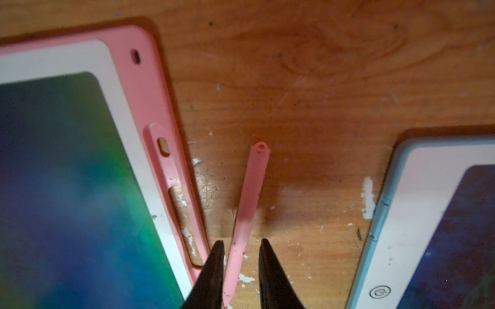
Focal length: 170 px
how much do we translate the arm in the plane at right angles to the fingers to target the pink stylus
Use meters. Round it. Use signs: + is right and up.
(0.01, 0.05)

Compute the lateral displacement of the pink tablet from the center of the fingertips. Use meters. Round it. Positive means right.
-0.09

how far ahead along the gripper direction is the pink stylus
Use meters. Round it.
0.01

